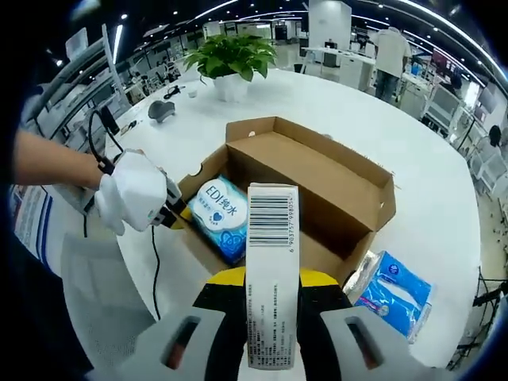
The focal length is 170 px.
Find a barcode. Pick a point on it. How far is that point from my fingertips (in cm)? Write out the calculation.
Where the fingertips would meet: at (280, 262), depth ~ 12.8 cm
Barcode: at (270, 238), depth ~ 8.9 cm
Forward = object depth - fingertip depth = 8.9 - 12.8 = -3.9 cm
Right of the fingertips ~ -0.9 cm
Down from the fingertips ~ -3.1 cm
Straight-line distance = sqrt(forward**2 + right**2 + down**2) = sqrt((-3.9)**2 + (-0.9)**2 + (-3.1)**2) = 5.1 cm
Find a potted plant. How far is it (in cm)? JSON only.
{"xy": [230, 59], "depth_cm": 44.9}
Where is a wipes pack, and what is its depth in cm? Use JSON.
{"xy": [222, 216], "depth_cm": 24.4}
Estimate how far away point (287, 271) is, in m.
0.084
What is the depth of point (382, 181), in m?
0.278
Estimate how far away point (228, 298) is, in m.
0.071
